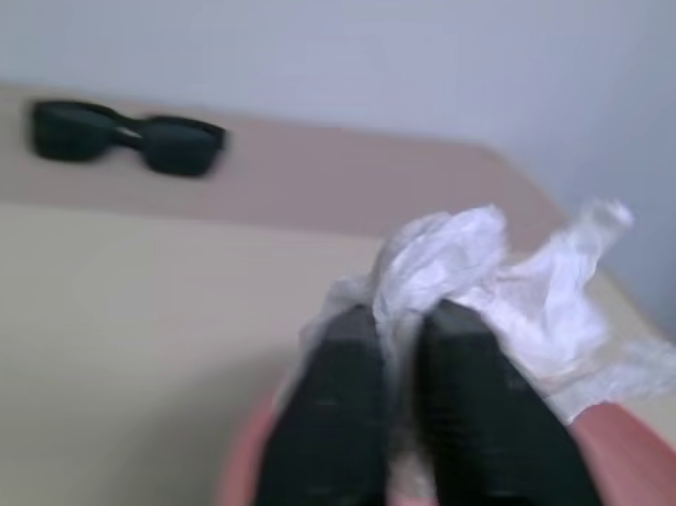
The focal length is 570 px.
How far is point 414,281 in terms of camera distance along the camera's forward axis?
93 mm

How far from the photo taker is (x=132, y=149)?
1.435ft

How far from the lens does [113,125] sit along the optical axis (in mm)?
432

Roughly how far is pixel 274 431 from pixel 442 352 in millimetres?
24

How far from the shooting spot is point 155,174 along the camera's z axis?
1.412 feet

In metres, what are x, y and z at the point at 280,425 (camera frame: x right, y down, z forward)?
(-0.007, 0.020, 0.064)

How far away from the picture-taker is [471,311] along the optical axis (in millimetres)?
87

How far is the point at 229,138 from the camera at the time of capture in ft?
1.67

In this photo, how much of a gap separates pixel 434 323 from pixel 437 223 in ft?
0.09

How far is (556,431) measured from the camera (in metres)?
0.06

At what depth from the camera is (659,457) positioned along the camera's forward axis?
0.25 m

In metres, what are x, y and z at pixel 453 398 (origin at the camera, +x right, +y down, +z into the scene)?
(0.014, 0.017, 0.067)

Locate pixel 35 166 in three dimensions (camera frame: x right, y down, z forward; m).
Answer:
(-0.214, -0.061, 0.406)

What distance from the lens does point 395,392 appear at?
0.08 m

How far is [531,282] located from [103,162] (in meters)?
0.39
